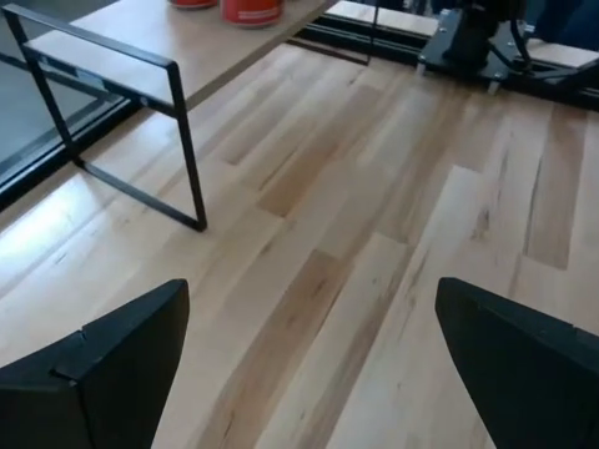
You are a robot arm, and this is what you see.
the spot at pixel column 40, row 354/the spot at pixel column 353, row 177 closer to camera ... The spot at pixel column 40, row 354.
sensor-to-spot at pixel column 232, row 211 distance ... 43.4 centimeters.
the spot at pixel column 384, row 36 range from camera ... 68.3 centimeters.
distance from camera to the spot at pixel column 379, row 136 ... 52.7 centimeters.
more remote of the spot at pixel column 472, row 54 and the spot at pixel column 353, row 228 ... The spot at pixel column 472, row 54.
